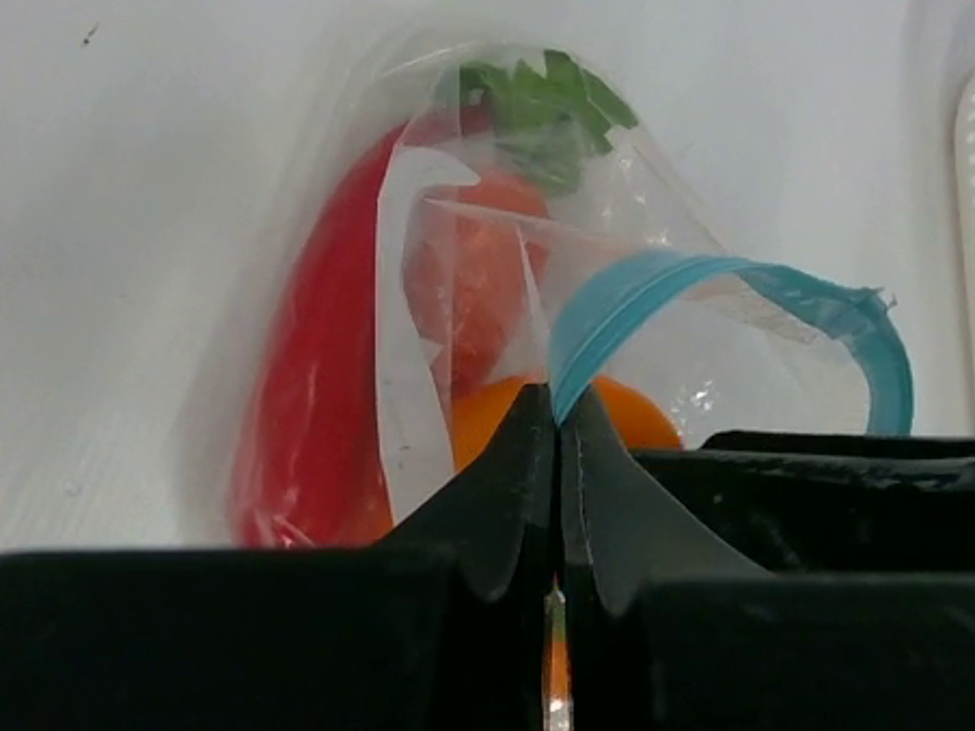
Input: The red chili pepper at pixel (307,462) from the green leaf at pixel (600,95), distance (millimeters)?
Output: 166
